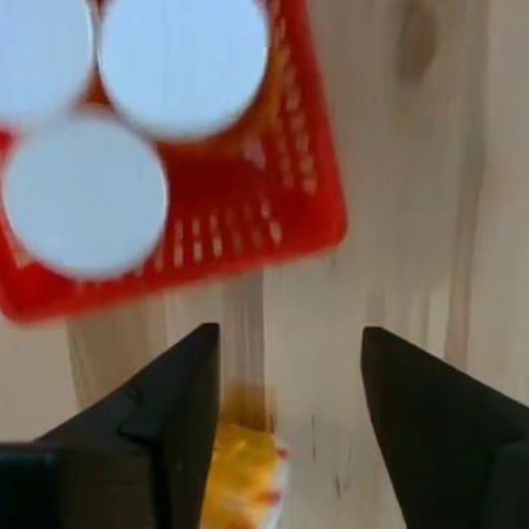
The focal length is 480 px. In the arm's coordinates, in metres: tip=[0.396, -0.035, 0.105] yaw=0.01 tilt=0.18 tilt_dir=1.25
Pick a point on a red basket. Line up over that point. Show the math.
Red basket: pixel (256, 203)
Spot straight below the gripper: (263, 271)
Error right in the picture ≈ -0.005 m
Error up in the picture ≈ 0.031 m
Picture right, in the arm's axes = (cos(yaw), sin(yaw)) = (cos(0.01), sin(0.01)) = (1.000, 0.010)
Picture up, in the arm's axes = (-sin(yaw), cos(yaw)) = (-0.010, 1.000)
Move = error right × picture right + error up × picture up = -0.005 × (1.000, 0.010) + 0.031 × (-0.010, 1.000) = (-0.005, 0.031) m
New position = tip + move = (0.396, -0.035) + (-0.005, 0.031) = (0.391, -0.004) m
Distance to move = √((-0.005)² + 0.031²) = 0.031 m
Lined up before the move (within 0.02 m)? 0.031 ≥ 0.02, so no
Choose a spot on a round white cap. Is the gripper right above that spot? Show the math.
Round white cap: pixel (5, 49)
Spot straight below the gripper: (263, 271)
Error right in the picture ≈ -0.072 m
Error up in the picture ≈ 0.073 m
Picture right, in the arm's axes = (cos(yaw), sin(yaw)) = (cos(0.01), sin(0.01)) = (1.000, 0.010)
Picture up, in the arm's axes = (-sin(yaw), cos(yaw)) = (-0.010, 1.000)
Move = error right × picture right + error up × picture up = -0.072 × (1.000, 0.010) + 0.073 × (-0.010, 1.000) = (-0.073, 0.072) m
New position = tip + move = (0.396, -0.035) + (-0.073, 0.072) = (0.323, 0.037) m
Distance to move = √((-0.073)² + 0.072²) = 0.103 m
Lined up (within 0.02 m)? 0.103 ≥ 0.02, so no
